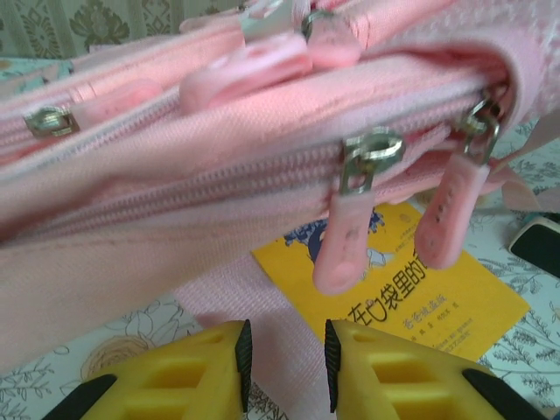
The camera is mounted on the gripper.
Q: Measure the straight-line distance from the spot at (479, 228) to the spot at (353, 360). Measure in inches. A rough figure will do.
A: 11 inches.
Q: I'd like to know the distance between the spot at (389, 260) and the spot at (527, 178). Measure in inches. A rough figure will do.
A: 9 inches.
Q: From the camera, how far is the spot at (479, 228) in inches? A rough figure will do.
A: 12 inches.
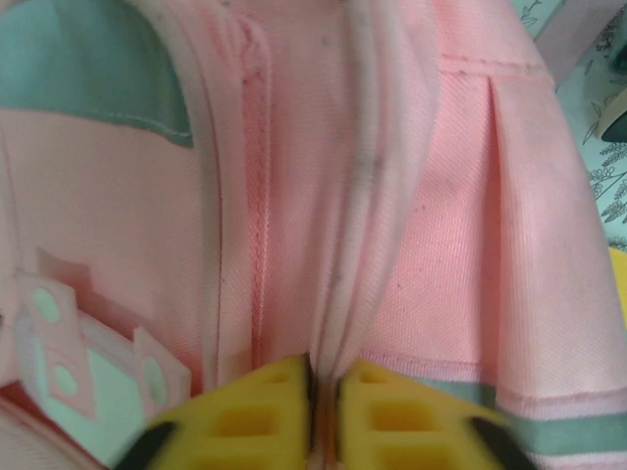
Q: Measure the straight-line distance from the spot at (389, 267) to the spot at (582, 455). Measure in inches. A rough figure will do.
A: 3 inches.
Q: I'd like to know the distance between the spot at (438, 256) and the spot at (281, 69). Measure in inches. A rough figure will do.
A: 2 inches.
Q: From the camera, how far is the spot at (582, 455) in inches? A rough figure will do.
A: 4 inches.
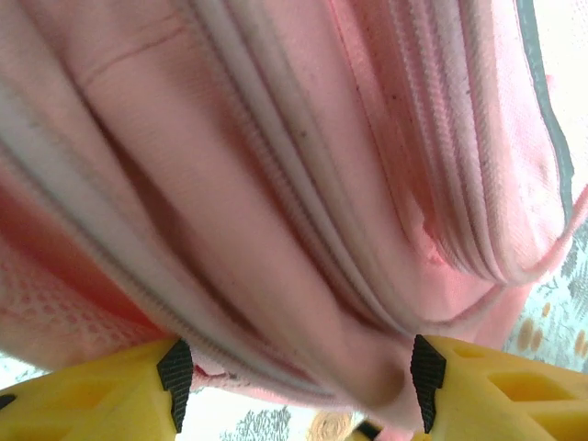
Q: Measure the straight-line distance from the spot at (228, 411) to the spot at (170, 425). Measure in inches. A rough figure will do.
A: 4 inches.
Q: I'd like to know the distance between the spot at (133, 270) and the spot at (457, 355). Measure in inches. A rough figure will do.
A: 3 inches.
Q: From the camera, how far is the spot at (170, 425) in inches? A rough figure will do.
A: 3 inches.
